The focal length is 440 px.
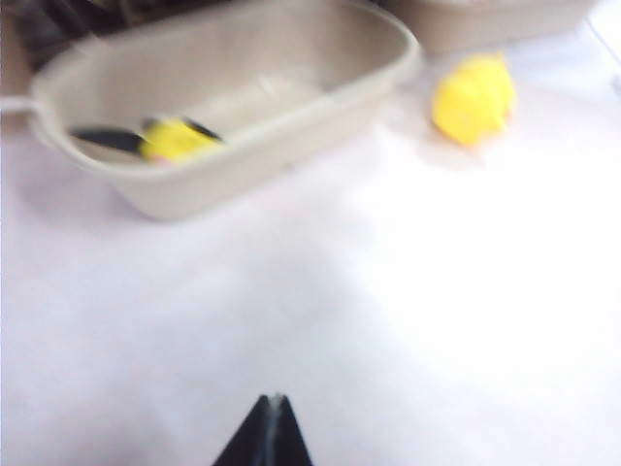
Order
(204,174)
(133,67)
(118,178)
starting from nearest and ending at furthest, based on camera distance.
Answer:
(118,178), (204,174), (133,67)

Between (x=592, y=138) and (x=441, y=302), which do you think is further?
(x=592, y=138)

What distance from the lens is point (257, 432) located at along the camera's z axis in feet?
0.273

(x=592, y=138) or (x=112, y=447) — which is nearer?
(x=112, y=447)

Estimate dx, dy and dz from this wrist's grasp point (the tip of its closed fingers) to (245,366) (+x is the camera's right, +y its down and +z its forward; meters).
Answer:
(-0.018, 0.012, 0.071)

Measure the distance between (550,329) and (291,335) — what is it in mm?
103

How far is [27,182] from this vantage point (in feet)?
0.755

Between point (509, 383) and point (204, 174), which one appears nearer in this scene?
point (509, 383)

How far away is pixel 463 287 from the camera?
0.189 metres

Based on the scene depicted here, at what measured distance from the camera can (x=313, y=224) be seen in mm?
212

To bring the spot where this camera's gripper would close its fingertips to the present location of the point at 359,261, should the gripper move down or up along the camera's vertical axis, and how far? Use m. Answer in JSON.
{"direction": "up", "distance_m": 0.026}

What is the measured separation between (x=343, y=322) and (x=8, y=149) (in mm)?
213

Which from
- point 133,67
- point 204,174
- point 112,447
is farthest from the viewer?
point 133,67

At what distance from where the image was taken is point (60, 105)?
20.1 centimetres

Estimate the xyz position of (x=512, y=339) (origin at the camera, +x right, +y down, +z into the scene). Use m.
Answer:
(0.076, 0.041, 0.174)

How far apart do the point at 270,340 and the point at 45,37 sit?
0.297m

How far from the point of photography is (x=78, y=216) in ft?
0.705

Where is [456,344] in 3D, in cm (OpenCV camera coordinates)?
(5.4, 4.3, 17.3)

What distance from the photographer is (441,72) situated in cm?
30.3

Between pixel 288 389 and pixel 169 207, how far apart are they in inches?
3.80

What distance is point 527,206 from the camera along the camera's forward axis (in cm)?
22.1

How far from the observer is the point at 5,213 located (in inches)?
8.51

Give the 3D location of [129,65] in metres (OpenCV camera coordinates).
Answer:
(-0.101, -0.090, 0.236)

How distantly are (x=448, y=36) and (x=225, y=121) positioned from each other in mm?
158

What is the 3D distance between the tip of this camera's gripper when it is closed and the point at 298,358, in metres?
0.074

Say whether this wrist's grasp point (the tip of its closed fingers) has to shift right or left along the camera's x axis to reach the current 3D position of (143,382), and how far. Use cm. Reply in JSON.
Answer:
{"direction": "left", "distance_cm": 5.5}

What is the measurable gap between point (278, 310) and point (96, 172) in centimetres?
8.9
